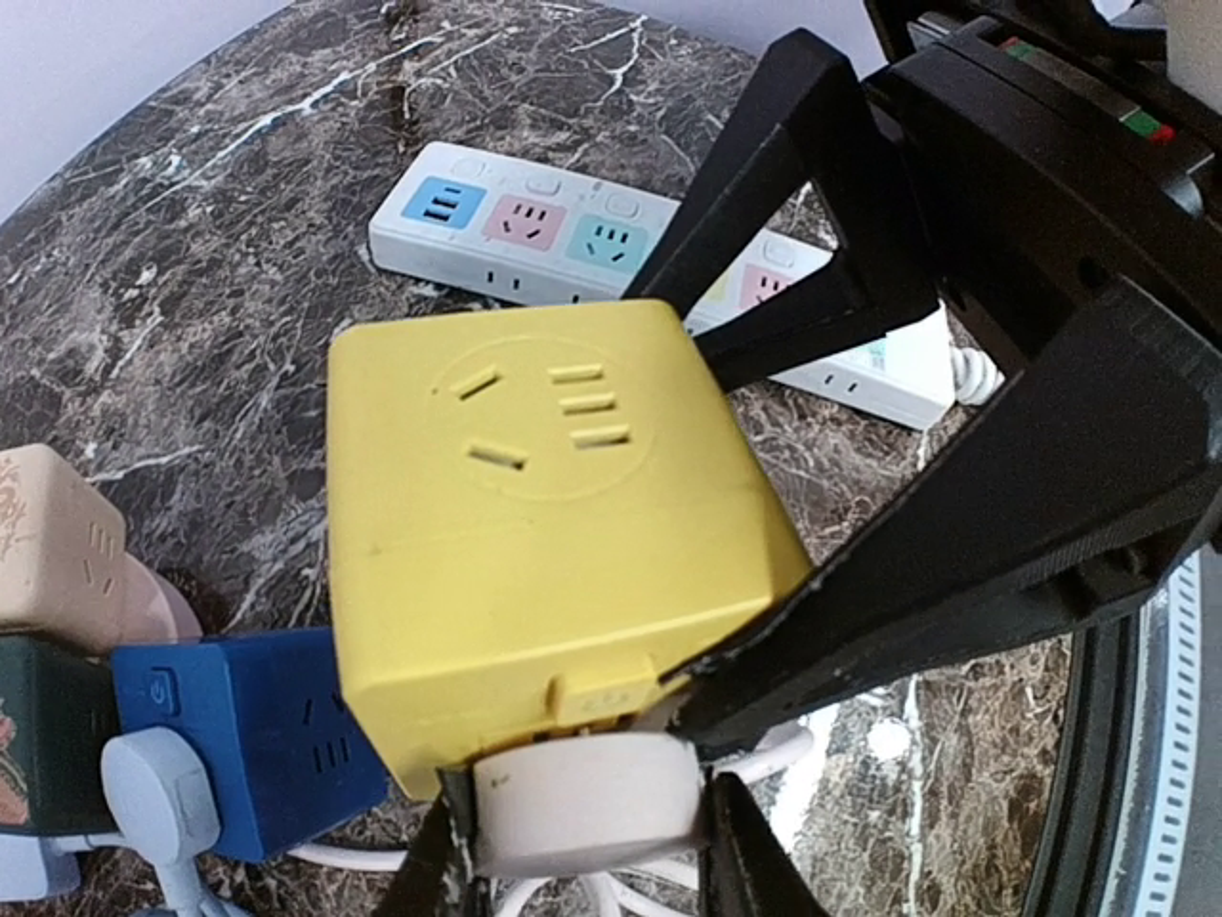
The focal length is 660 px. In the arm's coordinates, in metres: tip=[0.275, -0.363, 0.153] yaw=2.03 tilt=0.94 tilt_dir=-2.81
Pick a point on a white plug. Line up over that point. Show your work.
White plug: at (581, 803)
Spot straight below the gripper: (610, 809)
Error right in the picture ≈ -0.009 m
Error up in the picture ≈ 0.001 m
Picture right, in the arm's axes = (cos(yaw), sin(yaw)) = (cos(2.03), sin(2.03)) = (-0.443, 0.896)
Picture up, in the arm's axes = (-sin(yaw), cos(yaw)) = (-0.896, -0.443)
Move = error right × picture right + error up × picture up = -0.009 × (-0.443, 0.896) + 0.001 × (-0.896, -0.443) = (0.003, -0.009) m
Goal = tip + move = (0.275, -0.363) + (0.003, -0.009) = (0.278, -0.372) m
Distance to move = √(0.003² + (-0.009)²) = 0.009 m
Already lined up (within 0.02 m)? 0.009 < 0.02, so yes
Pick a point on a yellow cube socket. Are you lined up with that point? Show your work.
Yellow cube socket: at (533, 554)
Spot straight below the gripper: (610, 809)
Error right in the picture ≈ -0.015 m
Error up in the picture ≈ 0.029 m
Picture right, in the arm's axes = (cos(yaw), sin(yaw)) = (cos(2.03), sin(2.03)) = (-0.443, 0.896)
Picture up, in the arm's axes = (-sin(yaw), cos(yaw)) = (-0.896, -0.443)
Move = error right × picture right + error up × picture up = -0.015 × (-0.443, 0.896) + 0.029 × (-0.896, -0.443) = (-0.019, -0.026) m
Goal = tip + move = (0.275, -0.363) + (-0.019, -0.026) = (0.256, -0.389) m
Distance to move = √((-0.019)² + (-0.026)²) = 0.032 m
Lined up (within 0.02 m)? 0.032 ≥ 0.02, so no
